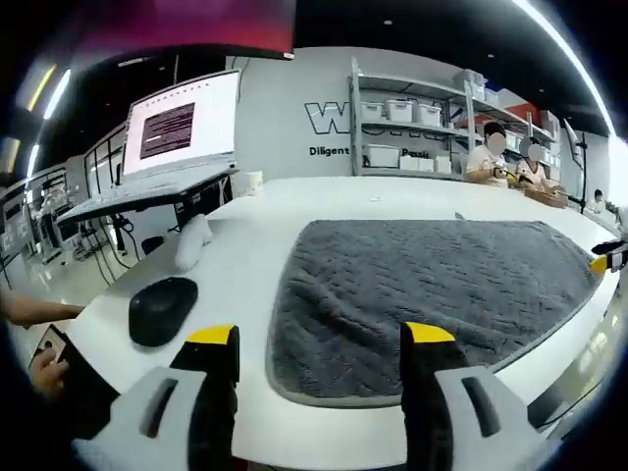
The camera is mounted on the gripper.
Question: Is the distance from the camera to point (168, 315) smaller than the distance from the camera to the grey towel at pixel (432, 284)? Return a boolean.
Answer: true

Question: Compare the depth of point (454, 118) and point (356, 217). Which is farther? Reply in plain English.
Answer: It's point (454, 118).

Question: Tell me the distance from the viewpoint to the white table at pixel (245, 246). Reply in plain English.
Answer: It's 320 mm away.

